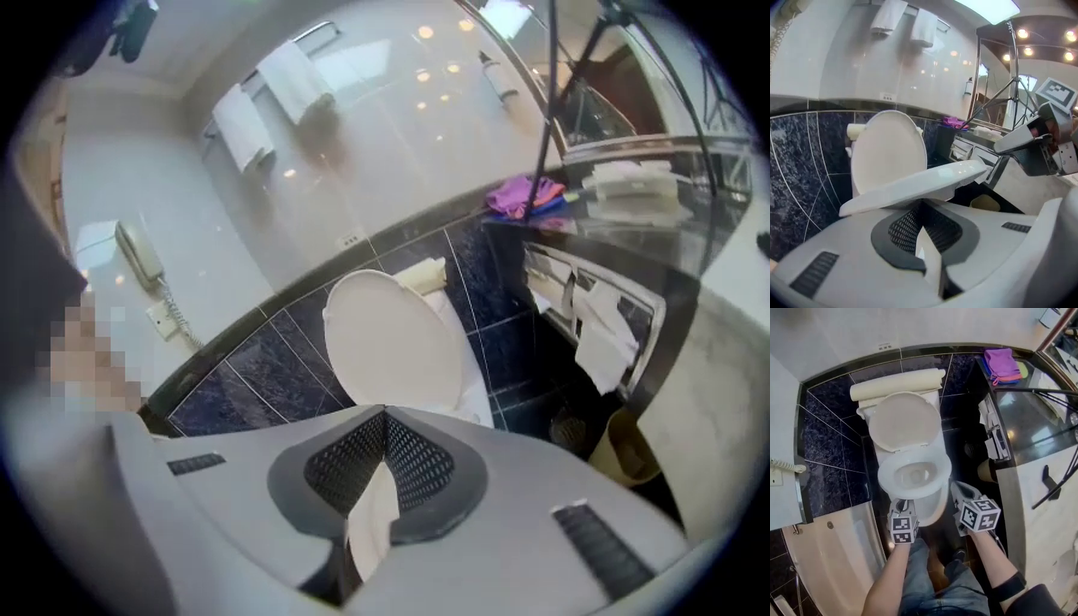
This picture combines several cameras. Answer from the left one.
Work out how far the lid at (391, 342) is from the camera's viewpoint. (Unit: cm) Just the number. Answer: 45.9
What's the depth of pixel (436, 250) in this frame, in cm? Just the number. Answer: 54.0
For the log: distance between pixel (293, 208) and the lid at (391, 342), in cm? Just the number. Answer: 53.7
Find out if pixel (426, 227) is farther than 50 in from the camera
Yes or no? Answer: no
